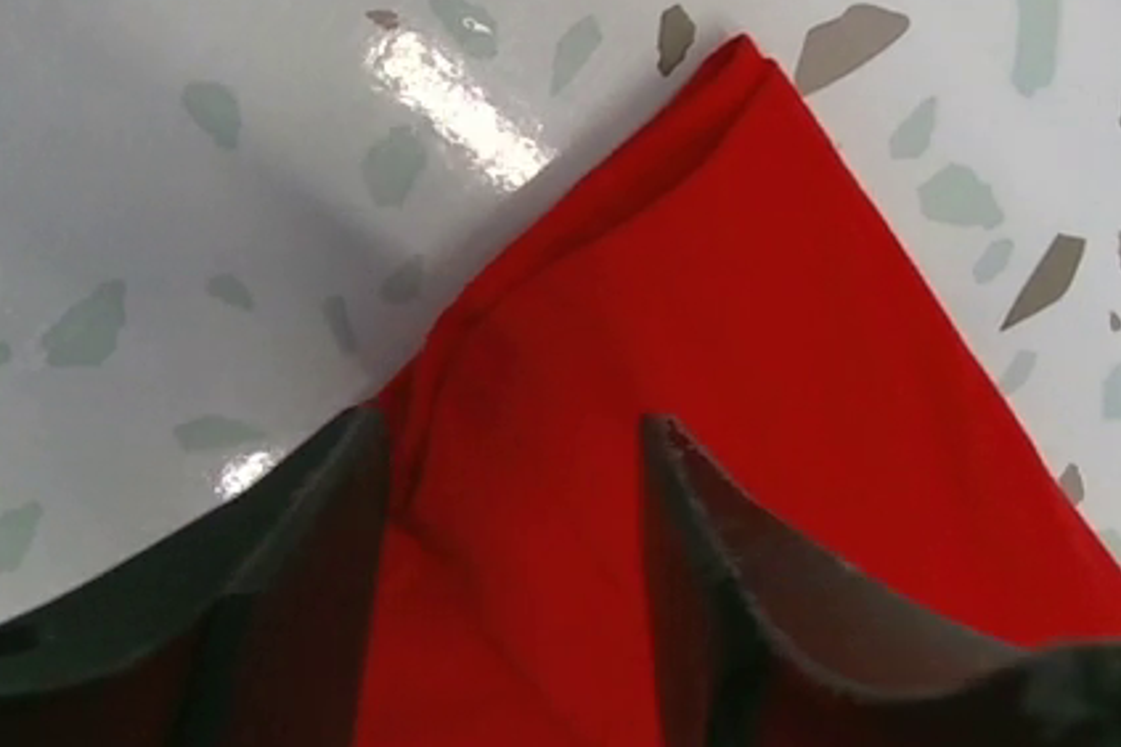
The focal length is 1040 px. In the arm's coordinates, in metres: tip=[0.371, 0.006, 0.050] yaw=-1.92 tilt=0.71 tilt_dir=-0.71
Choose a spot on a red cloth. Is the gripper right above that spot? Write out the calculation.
Red cloth: at (716, 282)
Going straight down, the gripper lands at: (454, 360)
Offset right in the image ≈ 0.050 m
Offset up in the image ≈ 0.011 m
Image right, in the arm's axes = (cos(yaw), sin(yaw)) = (cos(-1.92), sin(-1.92)) = (-0.342, -0.940)
Image up, in the arm's axes = (-sin(yaw), cos(yaw)) = (0.940, -0.342)
Move = offset right × image right + offset up × image up = 0.050 × (-0.342, -0.940) + 0.011 × (0.940, -0.342) = (-0.007, -0.051) m
Target = tip + move = (0.371, 0.006) + (-0.007, -0.051) = (0.364, -0.045) m
Length of the move = √((-0.007)² + (-0.051)²) = 0.051 m
Lined up (within 0.02 m)? 0.051 ≥ 0.02, so no
